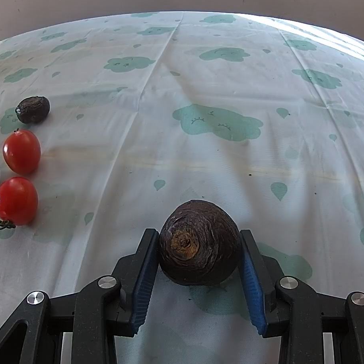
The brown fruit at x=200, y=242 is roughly 0.037 m across.
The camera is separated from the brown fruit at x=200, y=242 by 0.102 m.
